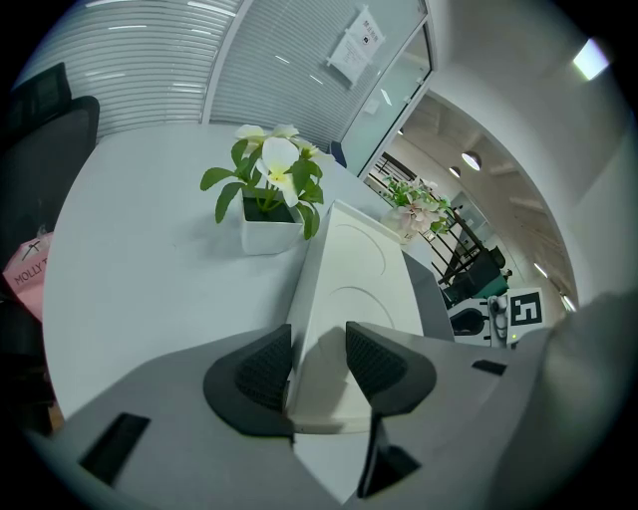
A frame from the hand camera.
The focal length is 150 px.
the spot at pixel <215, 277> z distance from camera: 0.151 m
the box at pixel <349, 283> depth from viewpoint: 0.138 m
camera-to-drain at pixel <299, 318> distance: drain not visible
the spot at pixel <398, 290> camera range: 0.166 m
